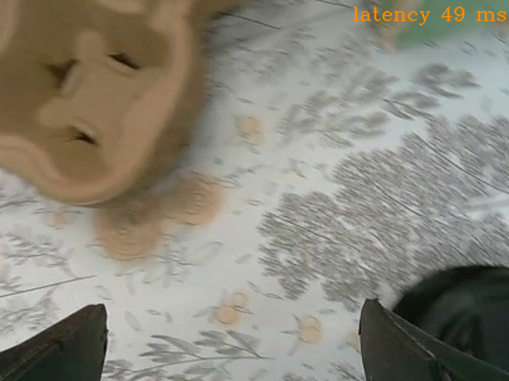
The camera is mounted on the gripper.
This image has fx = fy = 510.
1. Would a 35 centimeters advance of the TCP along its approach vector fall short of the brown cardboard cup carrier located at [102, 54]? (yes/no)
No
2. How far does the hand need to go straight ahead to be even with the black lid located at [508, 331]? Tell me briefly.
Approx. 4.8 centimeters.
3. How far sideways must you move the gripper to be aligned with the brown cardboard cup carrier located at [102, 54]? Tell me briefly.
Approximately 7.1 centimeters left.
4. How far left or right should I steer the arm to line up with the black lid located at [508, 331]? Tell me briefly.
Close to 13.3 centimeters right.
